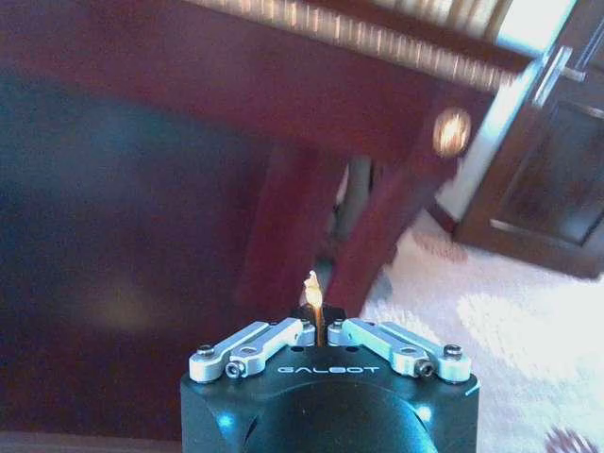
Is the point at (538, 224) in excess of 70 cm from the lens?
yes
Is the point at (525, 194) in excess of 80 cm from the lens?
yes
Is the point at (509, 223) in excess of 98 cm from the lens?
yes
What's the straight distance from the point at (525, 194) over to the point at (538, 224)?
Roughly 17.8 cm in a straight line.
